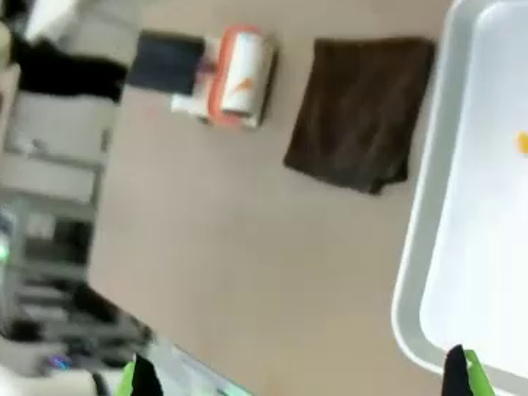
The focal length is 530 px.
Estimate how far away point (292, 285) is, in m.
0.595
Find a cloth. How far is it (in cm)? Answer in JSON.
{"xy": [365, 90], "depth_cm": 55.2}
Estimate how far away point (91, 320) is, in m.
2.590
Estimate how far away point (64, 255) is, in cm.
271.9
